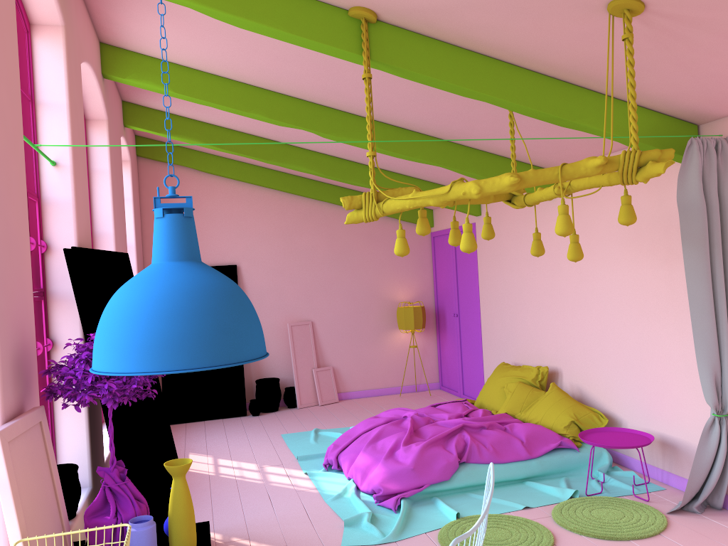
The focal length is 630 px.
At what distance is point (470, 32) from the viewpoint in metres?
4.08

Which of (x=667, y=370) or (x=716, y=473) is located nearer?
(x=716, y=473)

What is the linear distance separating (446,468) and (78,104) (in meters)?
4.01

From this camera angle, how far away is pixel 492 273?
8.31 metres

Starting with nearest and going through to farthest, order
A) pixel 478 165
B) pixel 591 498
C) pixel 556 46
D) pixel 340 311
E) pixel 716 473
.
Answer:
pixel 556 46 < pixel 716 473 < pixel 591 498 < pixel 478 165 < pixel 340 311

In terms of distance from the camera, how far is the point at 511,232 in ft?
25.4

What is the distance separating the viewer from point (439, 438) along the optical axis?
5653 mm

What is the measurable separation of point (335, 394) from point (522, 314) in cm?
345

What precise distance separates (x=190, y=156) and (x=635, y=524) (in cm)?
740

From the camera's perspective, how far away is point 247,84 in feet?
19.4

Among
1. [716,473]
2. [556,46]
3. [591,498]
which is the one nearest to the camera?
[556,46]

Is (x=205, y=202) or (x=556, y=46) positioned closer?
(x=556, y=46)

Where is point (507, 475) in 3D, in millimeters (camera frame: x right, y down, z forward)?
(1270, 1727, 5562)

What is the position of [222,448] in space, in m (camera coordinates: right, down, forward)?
(-1.65, 1.97, 7.37)

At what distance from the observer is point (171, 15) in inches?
187

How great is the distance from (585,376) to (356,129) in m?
3.40

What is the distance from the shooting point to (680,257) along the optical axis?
16.7 feet

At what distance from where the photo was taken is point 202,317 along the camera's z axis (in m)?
1.75

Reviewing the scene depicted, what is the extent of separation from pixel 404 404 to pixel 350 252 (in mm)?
2505

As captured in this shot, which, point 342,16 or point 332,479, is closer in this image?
point 342,16

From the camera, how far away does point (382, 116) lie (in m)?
6.08

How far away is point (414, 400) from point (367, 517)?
4748 mm

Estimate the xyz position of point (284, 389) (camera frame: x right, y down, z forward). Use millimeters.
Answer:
(-1228, 1673, 9678)
